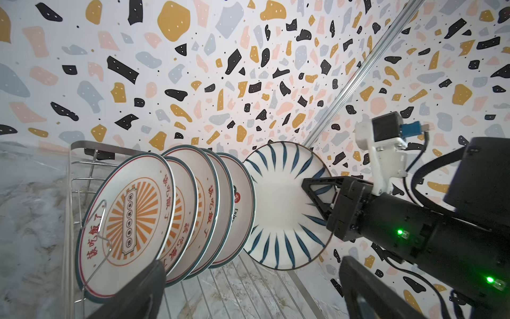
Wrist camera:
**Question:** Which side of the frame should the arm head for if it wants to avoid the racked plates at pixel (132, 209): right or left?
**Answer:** right

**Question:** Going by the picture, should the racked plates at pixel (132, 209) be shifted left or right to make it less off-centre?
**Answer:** right

